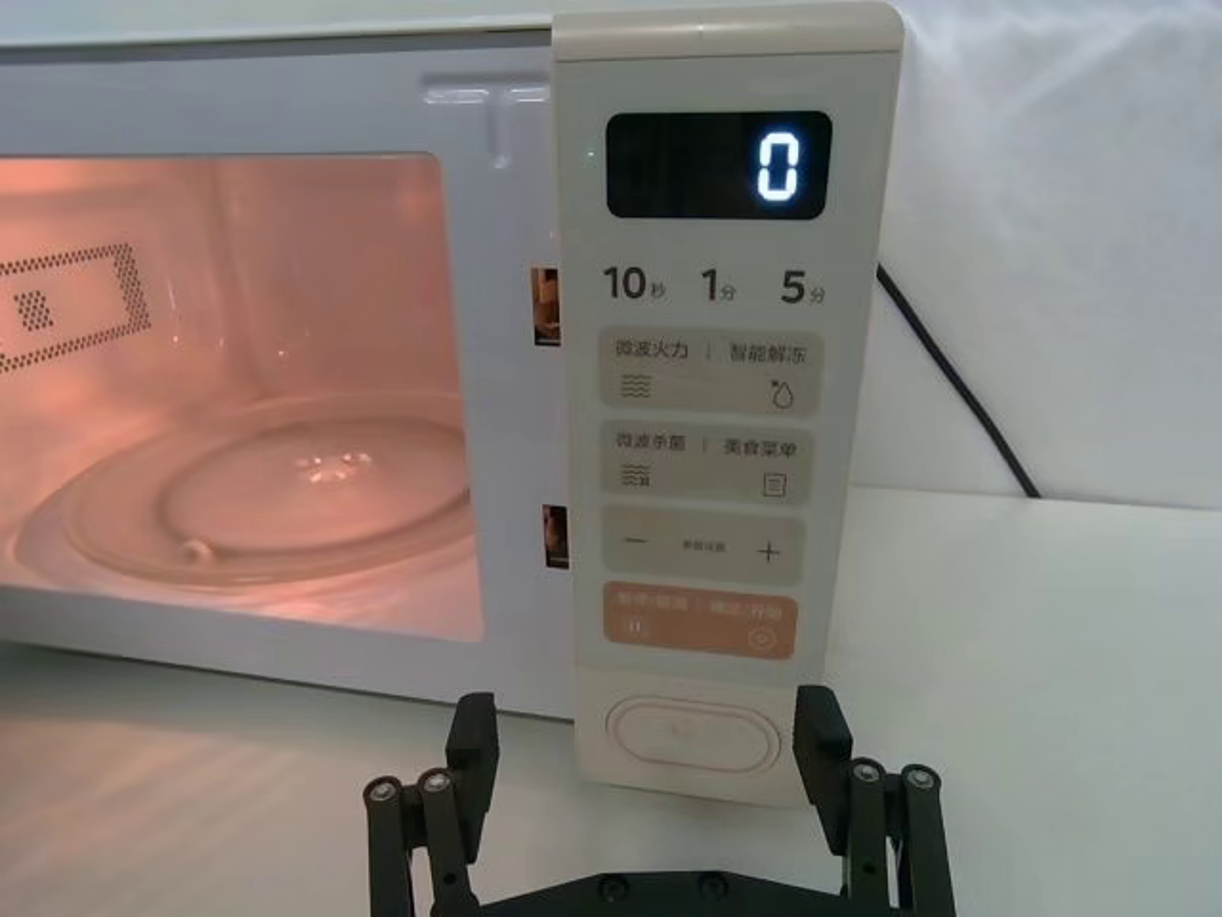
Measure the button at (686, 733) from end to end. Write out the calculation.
Actual span: about 5.6 cm
Edges: (607, 723), (779, 746)
Apparent span = sqrt((779 - 607)^2 + (746 - 723)^2) = 174 px
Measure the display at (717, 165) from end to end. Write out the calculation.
Actual span: about 5.1 cm
Edges: (608, 165), (827, 165)
Apparent span = 827 - 608 = 219 px
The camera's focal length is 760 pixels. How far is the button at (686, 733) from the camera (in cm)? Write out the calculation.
Distance from the camera = focal length * actual span / apparent span = 760 * 5.6 / 174 = 24.5 cm
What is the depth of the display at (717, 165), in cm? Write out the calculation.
Distance from the camera = focal length * actual span / apparent span = 760 * 5.1 / 219 = 17.7 cm
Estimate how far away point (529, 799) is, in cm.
27.6
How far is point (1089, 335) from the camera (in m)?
0.44
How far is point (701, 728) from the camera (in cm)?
24.3
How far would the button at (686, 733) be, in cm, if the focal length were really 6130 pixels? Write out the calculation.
Distance from the camera = focal length * actual span / apparent span = 6130 * 5.6 / 174 = 197.3 cm
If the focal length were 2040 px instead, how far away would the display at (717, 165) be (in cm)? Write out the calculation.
Distance from the camera = focal length * actual span / apparent span = 2040 * 5.1 / 219 = 47.5 cm
